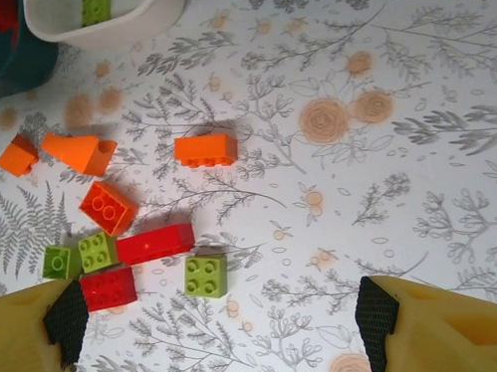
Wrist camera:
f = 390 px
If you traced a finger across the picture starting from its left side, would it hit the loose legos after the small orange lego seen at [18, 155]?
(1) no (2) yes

2

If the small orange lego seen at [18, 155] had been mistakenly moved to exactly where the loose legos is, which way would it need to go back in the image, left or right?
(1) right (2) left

2

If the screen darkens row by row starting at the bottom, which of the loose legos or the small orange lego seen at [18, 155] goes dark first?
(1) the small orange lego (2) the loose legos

2

